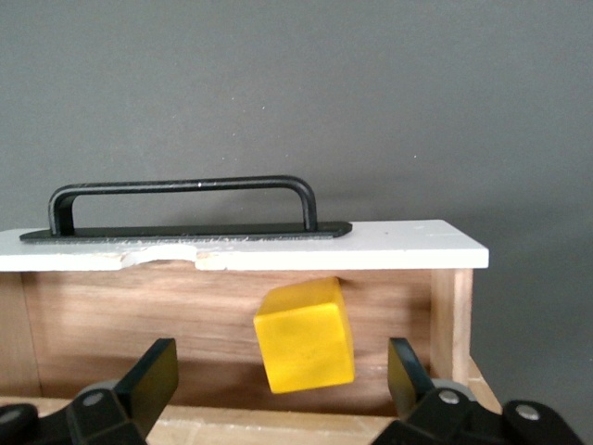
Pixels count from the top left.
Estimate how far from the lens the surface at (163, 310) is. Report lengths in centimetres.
25.1
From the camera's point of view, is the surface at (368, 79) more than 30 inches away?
No
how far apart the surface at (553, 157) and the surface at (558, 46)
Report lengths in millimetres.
94
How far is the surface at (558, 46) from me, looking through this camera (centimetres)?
30.8
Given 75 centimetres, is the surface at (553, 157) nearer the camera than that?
Yes
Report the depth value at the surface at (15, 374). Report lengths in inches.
10.0
